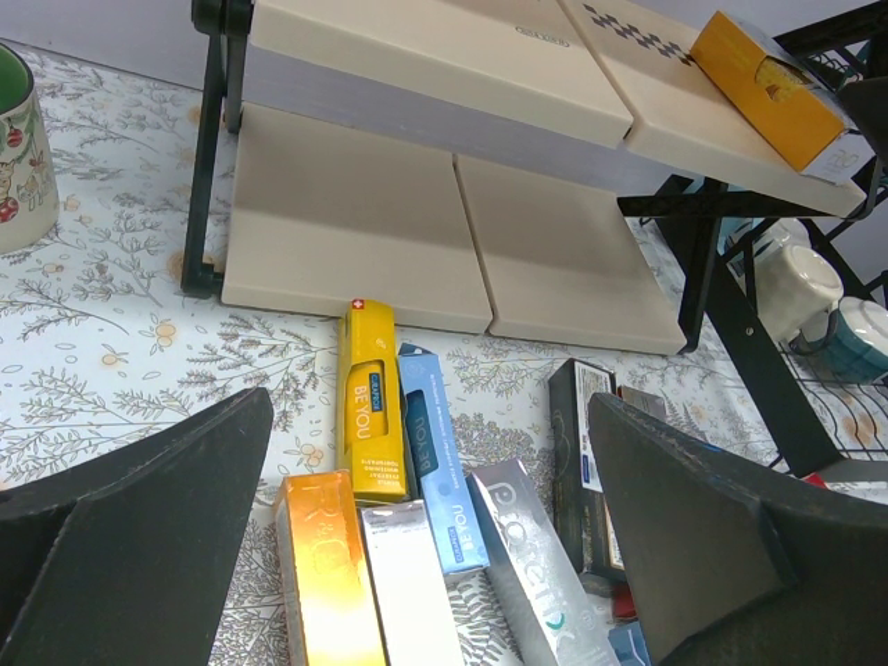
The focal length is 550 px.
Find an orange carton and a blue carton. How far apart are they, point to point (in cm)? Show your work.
Orange carton: pixel (328, 593), depth ≈ 29.1 cm
Blue carton: pixel (461, 548), depth ≈ 34.2 cm
Difference in the image plane ≈ 7.4 cm
Depth difference = 34.2 − 29.1 = 5.1 cm
Distance = √(difference in the image plane² + depth difference²) = √(7.4² + 5.1²) = 9.0 cm
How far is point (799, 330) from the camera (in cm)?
63.1
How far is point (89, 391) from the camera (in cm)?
35.2
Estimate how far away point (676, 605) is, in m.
0.097
